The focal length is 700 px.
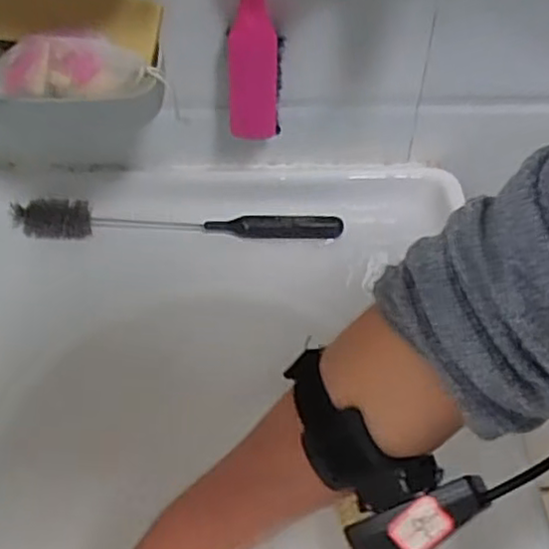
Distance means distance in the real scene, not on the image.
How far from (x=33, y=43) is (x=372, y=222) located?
0.32m

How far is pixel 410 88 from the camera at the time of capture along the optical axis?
0.60 metres

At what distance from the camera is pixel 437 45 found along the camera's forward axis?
56.1 centimetres

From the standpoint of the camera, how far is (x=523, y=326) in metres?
0.28

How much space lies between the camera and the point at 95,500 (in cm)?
55.7

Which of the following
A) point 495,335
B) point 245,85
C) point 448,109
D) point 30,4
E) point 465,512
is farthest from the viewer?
point 448,109

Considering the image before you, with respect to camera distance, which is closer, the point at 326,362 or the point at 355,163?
the point at 326,362

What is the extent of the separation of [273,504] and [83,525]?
238 mm

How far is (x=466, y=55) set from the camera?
1.856 ft

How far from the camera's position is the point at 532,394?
300mm

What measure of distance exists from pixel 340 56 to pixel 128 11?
174 mm

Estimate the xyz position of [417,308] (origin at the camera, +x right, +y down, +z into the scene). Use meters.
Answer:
(0.064, 0.015, 0.311)

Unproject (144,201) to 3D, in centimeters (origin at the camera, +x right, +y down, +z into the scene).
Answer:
(-11.8, -6.7, 63.8)

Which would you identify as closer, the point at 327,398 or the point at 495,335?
the point at 495,335

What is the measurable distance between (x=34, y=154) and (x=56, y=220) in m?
0.07

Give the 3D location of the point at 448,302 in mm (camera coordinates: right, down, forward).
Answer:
(74, 12, 298)

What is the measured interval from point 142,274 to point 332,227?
17.7 cm

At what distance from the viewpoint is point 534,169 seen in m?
0.28

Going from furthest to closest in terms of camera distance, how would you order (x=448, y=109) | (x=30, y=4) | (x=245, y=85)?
(x=448, y=109), (x=245, y=85), (x=30, y=4)

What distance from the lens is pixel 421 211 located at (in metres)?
0.63

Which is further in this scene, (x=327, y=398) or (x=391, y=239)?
(x=391, y=239)

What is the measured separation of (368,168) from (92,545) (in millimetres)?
391

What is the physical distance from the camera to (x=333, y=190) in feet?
2.11
